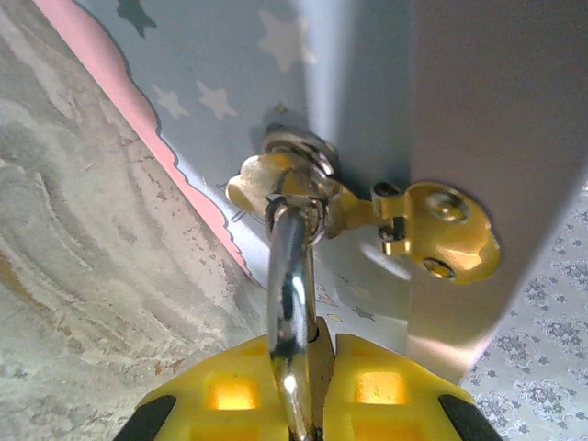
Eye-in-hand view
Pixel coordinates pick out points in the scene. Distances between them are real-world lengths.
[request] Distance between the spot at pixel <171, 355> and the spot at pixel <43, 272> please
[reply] 5.2 cm
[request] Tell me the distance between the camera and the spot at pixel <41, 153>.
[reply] 6.3 cm
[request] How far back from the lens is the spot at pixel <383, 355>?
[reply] 7.8 cm
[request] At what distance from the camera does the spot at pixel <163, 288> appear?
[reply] 9.8 cm
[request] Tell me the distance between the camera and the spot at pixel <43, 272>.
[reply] 7.0 cm
